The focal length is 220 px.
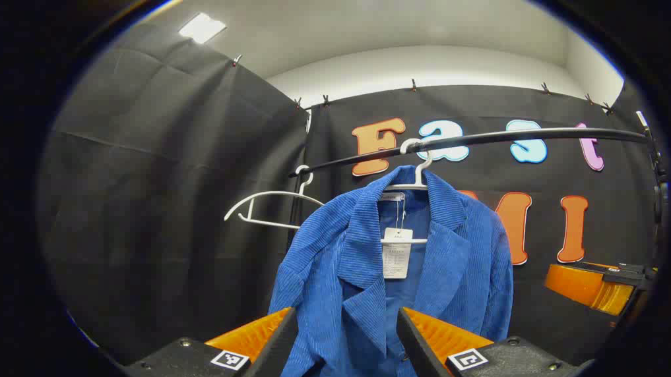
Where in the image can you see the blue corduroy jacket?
(384,298)

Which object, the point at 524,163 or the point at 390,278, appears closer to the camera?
the point at 390,278

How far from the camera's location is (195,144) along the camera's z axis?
26.67 inches

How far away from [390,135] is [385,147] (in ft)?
0.249

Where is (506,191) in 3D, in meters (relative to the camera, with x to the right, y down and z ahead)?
(0.619, -0.007, 0.585)

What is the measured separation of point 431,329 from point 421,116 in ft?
3.289

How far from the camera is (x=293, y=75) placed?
2246mm

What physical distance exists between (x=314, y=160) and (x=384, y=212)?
91.4 cm

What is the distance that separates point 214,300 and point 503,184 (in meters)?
1.240

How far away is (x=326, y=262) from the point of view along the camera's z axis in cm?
28.5

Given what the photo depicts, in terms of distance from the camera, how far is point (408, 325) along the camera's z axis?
0.332 ft

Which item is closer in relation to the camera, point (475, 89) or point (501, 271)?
point (501, 271)

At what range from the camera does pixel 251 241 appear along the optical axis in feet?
2.861

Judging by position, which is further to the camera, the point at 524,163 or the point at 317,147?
the point at 317,147

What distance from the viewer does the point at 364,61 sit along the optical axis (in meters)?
1.870

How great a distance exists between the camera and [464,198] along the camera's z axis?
307mm

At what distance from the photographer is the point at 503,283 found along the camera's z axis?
0.259 m

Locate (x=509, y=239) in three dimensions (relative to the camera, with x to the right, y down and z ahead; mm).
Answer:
(602, 184, 525)
